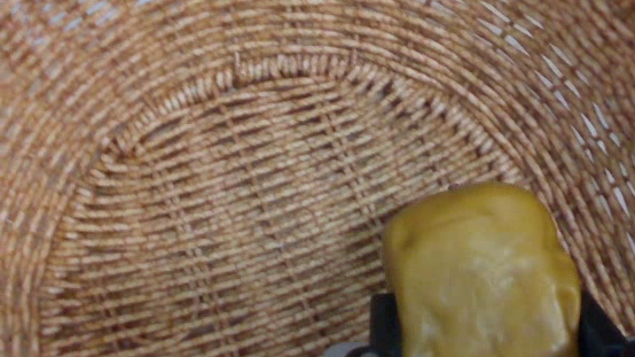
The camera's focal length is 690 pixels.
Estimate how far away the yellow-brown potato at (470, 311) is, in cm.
17.3
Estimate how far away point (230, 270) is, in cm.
23.0
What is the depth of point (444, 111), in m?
0.23
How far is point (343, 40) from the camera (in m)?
0.23
